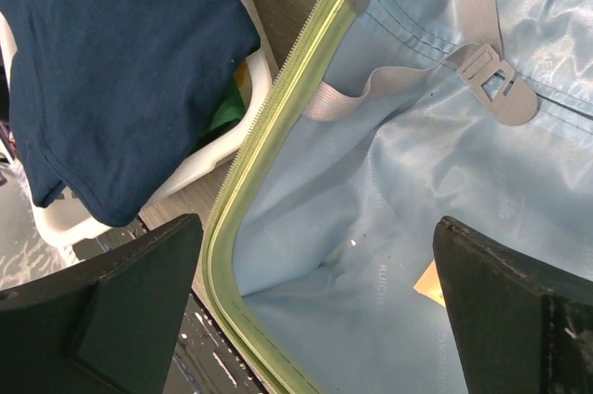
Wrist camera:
sideways alignment to the luggage @ <528, 199> = Right: 14 centimetres
